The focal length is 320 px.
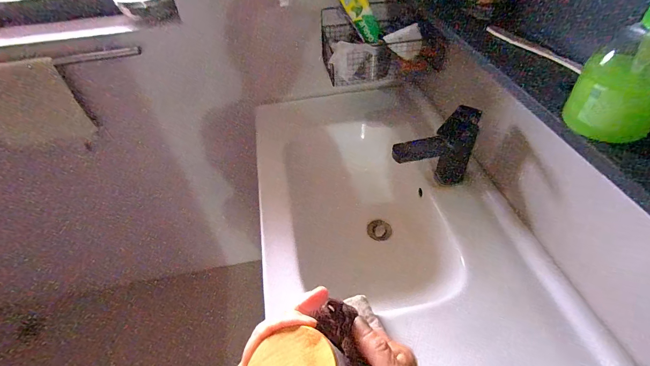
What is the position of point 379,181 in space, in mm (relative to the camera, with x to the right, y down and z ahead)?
(146, -5, 853)

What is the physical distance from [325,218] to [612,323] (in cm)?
59.1

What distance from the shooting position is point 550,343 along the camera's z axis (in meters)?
0.456

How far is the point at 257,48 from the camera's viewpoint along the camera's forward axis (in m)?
0.890

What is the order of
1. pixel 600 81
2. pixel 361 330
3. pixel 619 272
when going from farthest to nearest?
1. pixel 619 272
2. pixel 600 81
3. pixel 361 330

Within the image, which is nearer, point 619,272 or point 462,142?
point 619,272

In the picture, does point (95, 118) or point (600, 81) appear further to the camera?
point (95, 118)

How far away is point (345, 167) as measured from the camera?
0.893 meters

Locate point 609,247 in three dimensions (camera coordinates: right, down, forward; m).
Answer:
(0.409, 0.093, 0.461)

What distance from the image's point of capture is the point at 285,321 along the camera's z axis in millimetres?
238

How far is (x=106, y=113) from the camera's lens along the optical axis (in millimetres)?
912

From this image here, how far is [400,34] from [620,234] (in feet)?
1.805

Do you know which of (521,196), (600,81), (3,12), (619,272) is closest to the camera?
(600,81)

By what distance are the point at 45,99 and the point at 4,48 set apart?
5.39 inches

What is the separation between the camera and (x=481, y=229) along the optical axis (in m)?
0.618

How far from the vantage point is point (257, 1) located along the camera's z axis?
823 millimetres

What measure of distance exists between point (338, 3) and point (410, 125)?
357mm

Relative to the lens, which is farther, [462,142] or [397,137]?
[397,137]

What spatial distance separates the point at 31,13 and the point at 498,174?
114.0 centimetres

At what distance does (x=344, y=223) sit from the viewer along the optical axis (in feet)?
2.821

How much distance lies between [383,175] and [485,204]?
270mm

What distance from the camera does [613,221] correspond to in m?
0.458

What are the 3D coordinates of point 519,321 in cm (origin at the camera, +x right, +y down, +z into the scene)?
(29.6, 21.0, 48.8)
